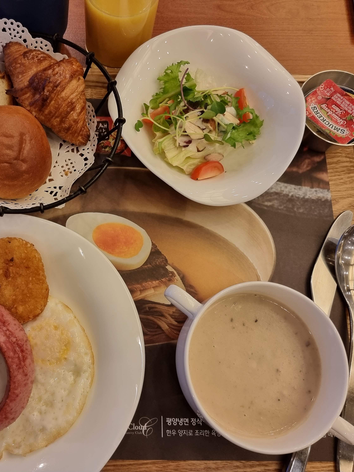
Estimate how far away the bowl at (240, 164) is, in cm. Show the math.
Endpoints: (122, 113), (305, 113)
Actual size ≈ 15.2 cm
Apparent size = 305 - 122 = 183 px
Focal length ≈ 440 px
Depth = focal length * actual size / apparent size = 440 * 15.2 / 183 = 36.5 cm
